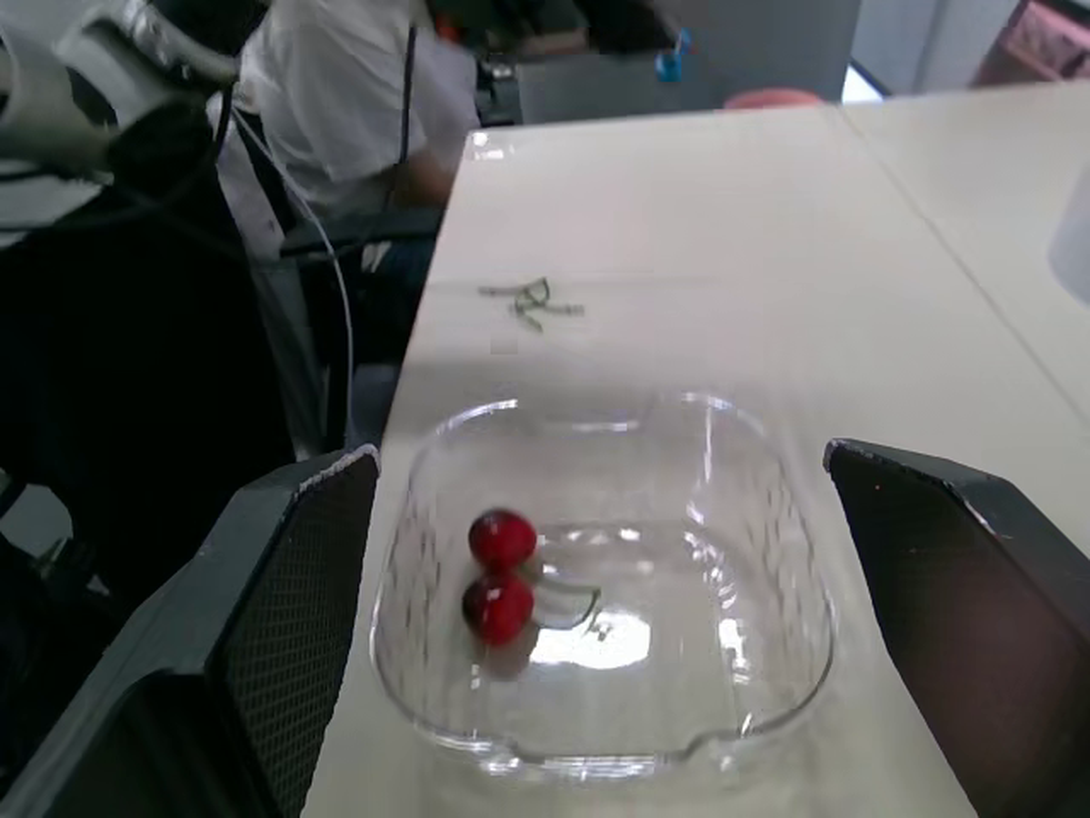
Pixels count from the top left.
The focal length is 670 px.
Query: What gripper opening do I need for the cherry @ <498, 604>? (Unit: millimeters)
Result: about 30 mm
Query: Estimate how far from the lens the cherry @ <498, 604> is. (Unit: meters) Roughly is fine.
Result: about 0.29 m
